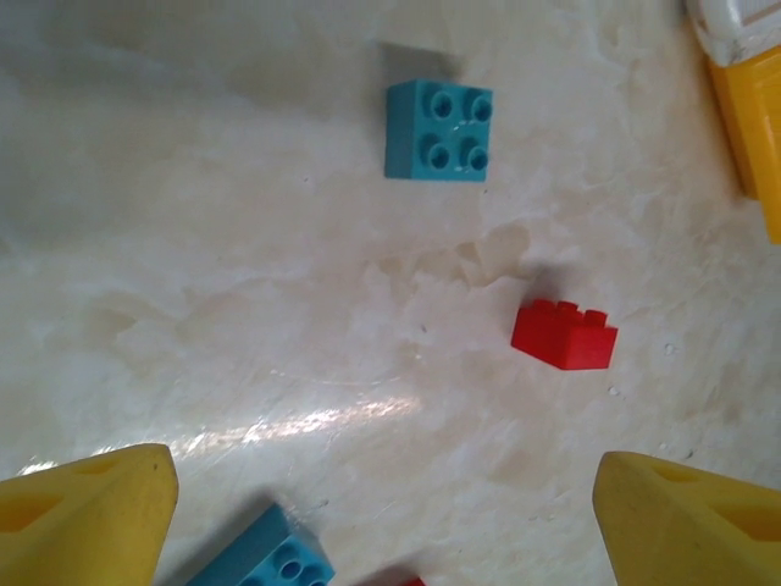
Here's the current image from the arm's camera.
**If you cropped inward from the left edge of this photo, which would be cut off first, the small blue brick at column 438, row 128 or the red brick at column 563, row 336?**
The small blue brick.

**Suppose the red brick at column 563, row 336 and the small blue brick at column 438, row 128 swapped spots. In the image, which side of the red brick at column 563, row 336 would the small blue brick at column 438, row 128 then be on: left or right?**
Right.

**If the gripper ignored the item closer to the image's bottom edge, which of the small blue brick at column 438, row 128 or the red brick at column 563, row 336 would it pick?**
The small blue brick.

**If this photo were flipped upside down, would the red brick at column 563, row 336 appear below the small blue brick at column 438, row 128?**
No.

